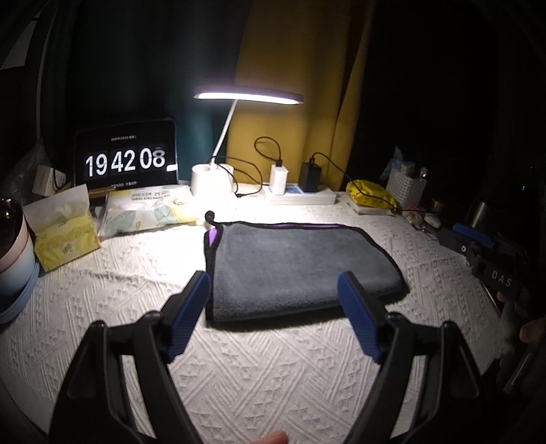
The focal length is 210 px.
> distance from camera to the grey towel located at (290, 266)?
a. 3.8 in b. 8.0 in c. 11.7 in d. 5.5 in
c
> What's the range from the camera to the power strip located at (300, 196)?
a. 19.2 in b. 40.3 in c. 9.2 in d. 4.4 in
a
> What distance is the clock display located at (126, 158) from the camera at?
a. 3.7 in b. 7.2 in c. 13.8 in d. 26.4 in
c
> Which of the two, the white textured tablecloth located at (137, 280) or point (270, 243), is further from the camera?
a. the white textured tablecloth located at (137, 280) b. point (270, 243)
b
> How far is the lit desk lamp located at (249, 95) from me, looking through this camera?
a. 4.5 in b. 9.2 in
b
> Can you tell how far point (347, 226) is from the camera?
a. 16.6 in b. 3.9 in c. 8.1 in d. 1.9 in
a
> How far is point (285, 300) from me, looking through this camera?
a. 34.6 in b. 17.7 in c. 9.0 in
c
